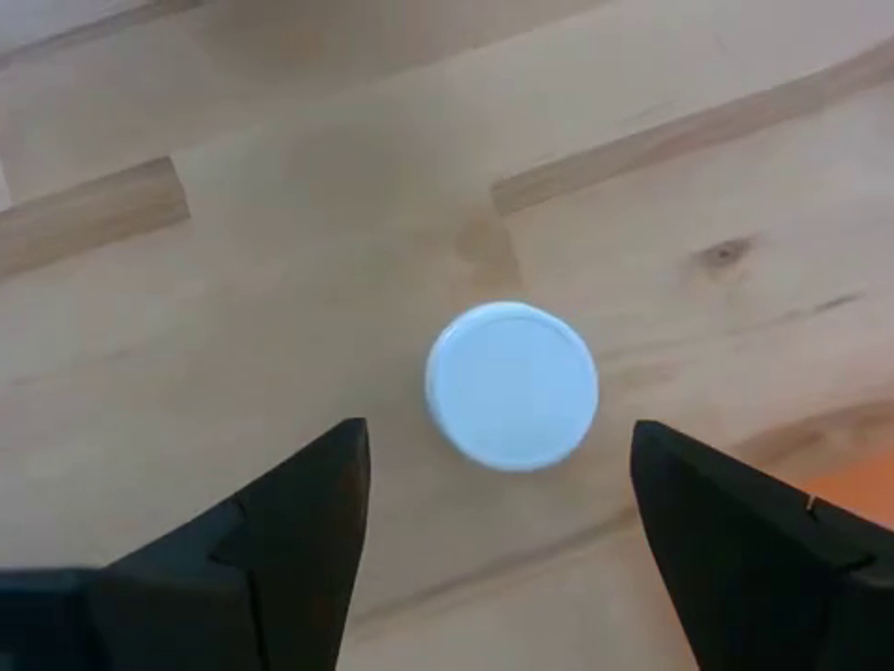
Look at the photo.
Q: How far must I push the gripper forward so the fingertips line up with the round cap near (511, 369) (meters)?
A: 0.024 meters forward.
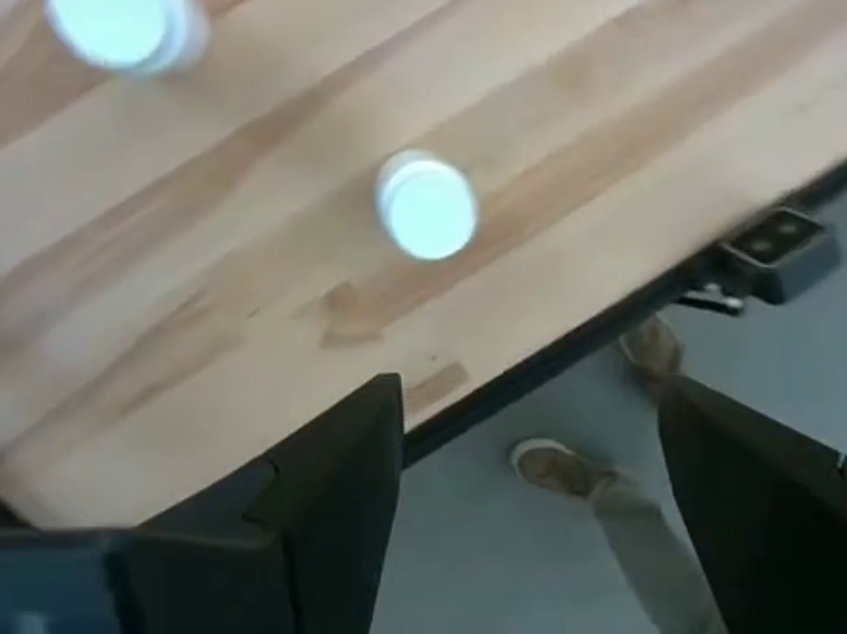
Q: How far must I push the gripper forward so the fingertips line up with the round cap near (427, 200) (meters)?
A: 0.156 meters forward.
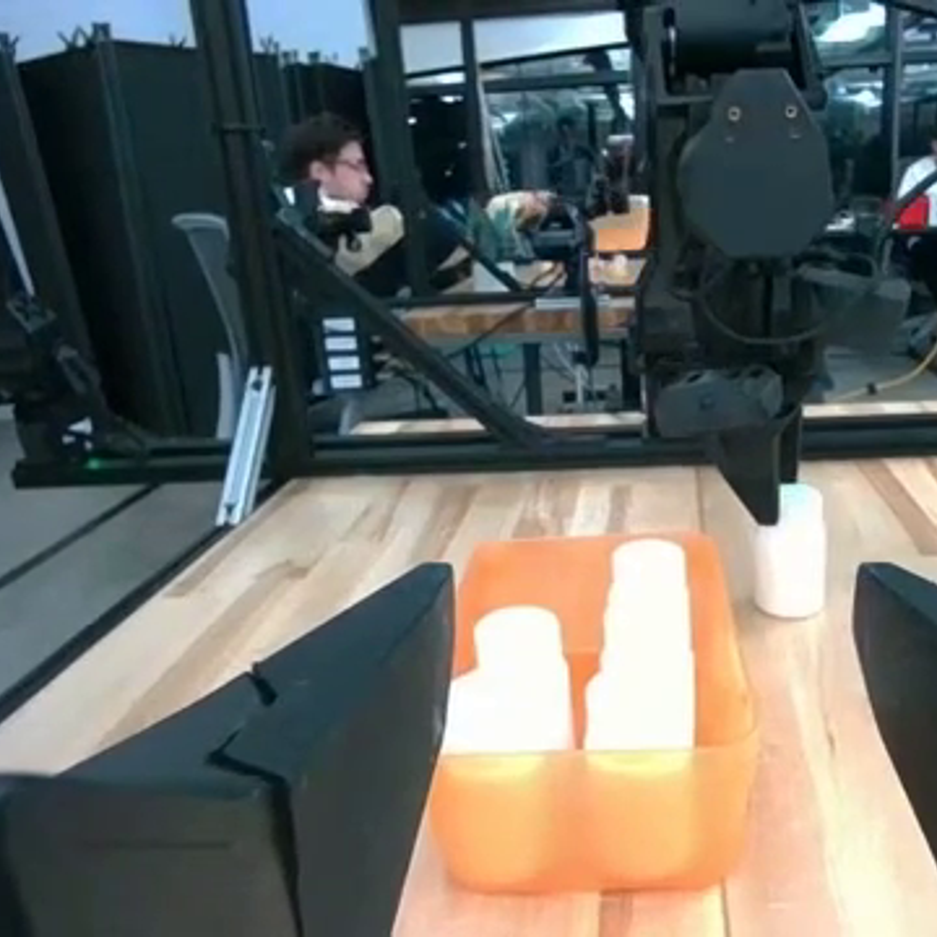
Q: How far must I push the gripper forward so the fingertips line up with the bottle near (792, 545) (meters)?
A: 0.340 meters forward.
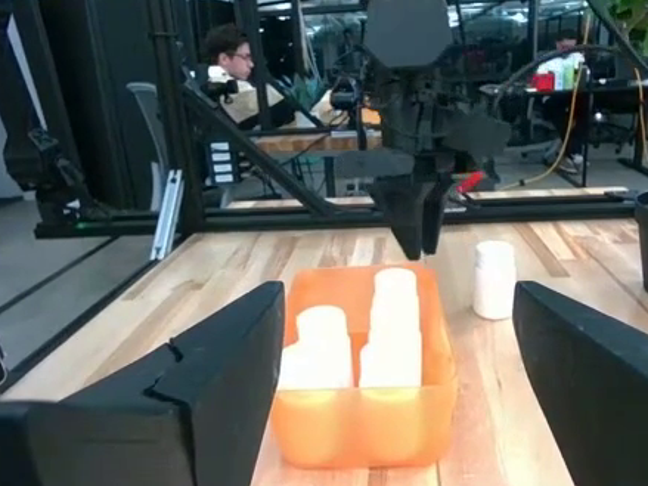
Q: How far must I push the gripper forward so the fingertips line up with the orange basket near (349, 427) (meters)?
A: 0.127 meters forward.
